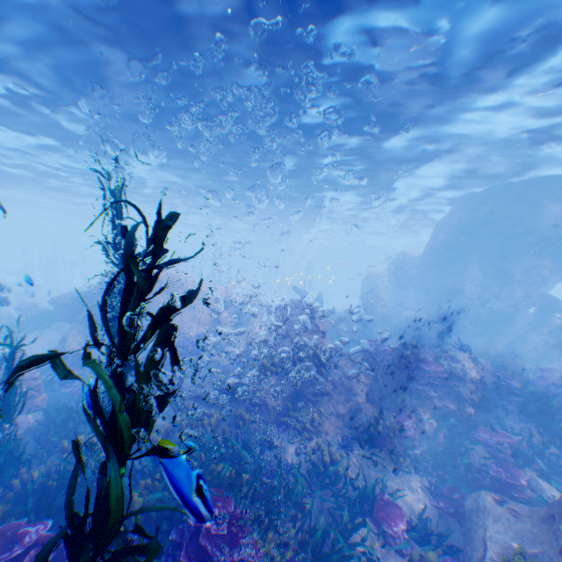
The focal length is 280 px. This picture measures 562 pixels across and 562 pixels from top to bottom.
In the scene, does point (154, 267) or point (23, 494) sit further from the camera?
point (23, 494)

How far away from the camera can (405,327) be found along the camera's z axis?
21594 millimetres

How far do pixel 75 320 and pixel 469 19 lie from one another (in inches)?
789

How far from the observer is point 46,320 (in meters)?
19.0

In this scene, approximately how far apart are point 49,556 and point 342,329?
62.3 feet

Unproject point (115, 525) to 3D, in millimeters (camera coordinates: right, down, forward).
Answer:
(-1062, 1570, 1804)

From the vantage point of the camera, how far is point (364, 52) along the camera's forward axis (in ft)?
28.8

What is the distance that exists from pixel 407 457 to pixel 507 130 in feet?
46.8

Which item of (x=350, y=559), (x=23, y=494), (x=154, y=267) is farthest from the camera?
(x=23, y=494)

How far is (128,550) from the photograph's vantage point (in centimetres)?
223

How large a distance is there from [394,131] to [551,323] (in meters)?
16.5

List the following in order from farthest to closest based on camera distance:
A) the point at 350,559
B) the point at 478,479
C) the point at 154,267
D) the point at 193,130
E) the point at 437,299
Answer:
the point at 437,299 → the point at 193,130 → the point at 478,479 → the point at 350,559 → the point at 154,267

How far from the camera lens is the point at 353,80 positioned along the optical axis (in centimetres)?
1009

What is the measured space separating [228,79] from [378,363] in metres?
11.7

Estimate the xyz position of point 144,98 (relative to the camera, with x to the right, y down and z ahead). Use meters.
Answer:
(-5.91, -7.88, 12.16)

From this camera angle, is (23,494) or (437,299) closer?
(23,494)

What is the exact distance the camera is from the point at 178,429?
8633mm

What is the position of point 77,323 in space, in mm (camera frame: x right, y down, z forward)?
(-10914, 2286, 15086)

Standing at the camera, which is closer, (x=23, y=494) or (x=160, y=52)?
(x=23, y=494)

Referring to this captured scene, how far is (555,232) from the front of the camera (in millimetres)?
16438

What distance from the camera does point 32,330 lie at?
17.6 m

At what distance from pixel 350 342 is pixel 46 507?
60.3 feet

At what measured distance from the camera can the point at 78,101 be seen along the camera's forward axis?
12.7 metres
